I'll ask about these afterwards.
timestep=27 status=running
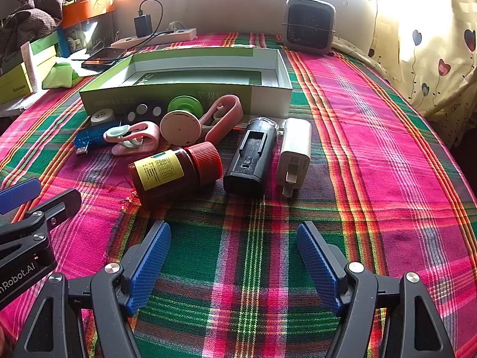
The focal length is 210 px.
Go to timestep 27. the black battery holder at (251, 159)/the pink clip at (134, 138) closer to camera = The black battery holder.
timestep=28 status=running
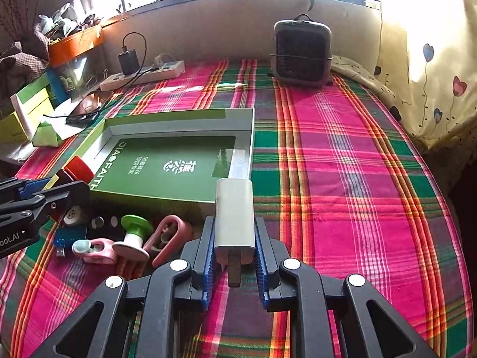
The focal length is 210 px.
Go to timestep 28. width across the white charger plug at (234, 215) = 1.9 cm.
